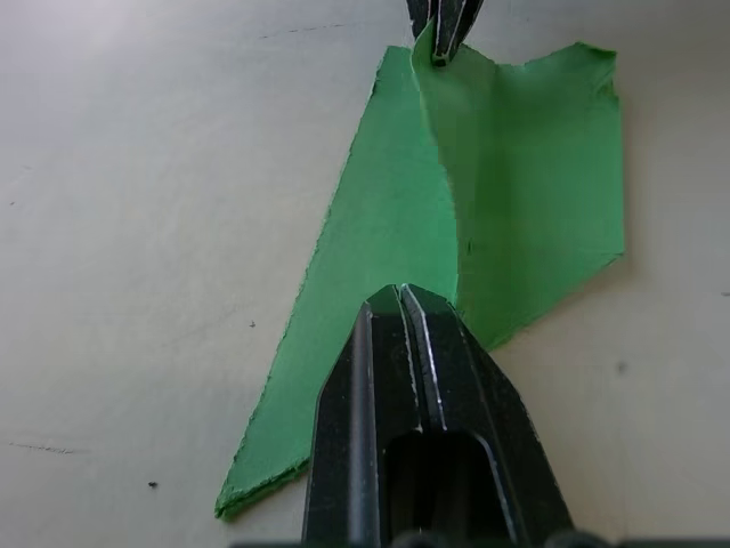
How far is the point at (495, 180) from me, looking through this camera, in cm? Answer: 12.5 centimetres or so.
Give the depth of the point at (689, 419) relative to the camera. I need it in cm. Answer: About 8.9 centimetres.
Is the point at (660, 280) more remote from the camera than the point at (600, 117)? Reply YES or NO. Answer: NO.
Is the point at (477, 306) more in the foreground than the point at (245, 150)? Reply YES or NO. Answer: YES.
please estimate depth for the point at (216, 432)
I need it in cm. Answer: 9.4 centimetres.
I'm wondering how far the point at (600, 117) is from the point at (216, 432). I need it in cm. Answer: Around 13.5 centimetres.
